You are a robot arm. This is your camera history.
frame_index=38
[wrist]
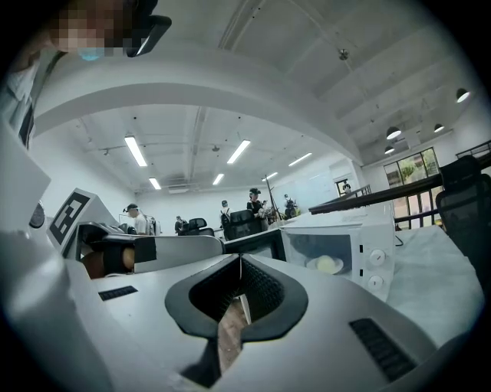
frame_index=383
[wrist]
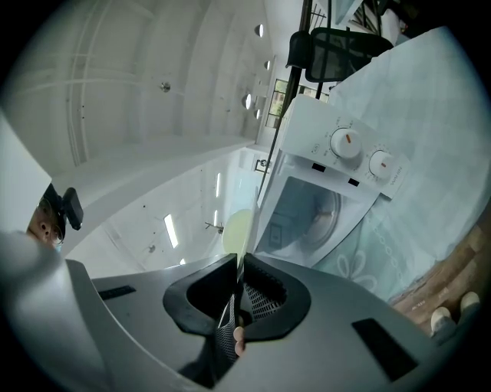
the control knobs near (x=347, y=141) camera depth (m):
0.1
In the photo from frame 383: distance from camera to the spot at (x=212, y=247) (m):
5.1
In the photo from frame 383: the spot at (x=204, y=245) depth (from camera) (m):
5.1
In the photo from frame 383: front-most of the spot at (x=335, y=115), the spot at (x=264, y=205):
spot at (x=335, y=115)
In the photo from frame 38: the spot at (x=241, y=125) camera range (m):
3.0
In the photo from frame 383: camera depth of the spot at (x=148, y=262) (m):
2.7
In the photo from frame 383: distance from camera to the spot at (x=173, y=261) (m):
3.9
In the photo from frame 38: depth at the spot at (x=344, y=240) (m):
0.5
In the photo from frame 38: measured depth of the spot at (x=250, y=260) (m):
0.1
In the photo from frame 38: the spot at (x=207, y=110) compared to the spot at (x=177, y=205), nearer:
spot at (x=207, y=110)
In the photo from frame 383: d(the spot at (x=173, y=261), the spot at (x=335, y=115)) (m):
5.5
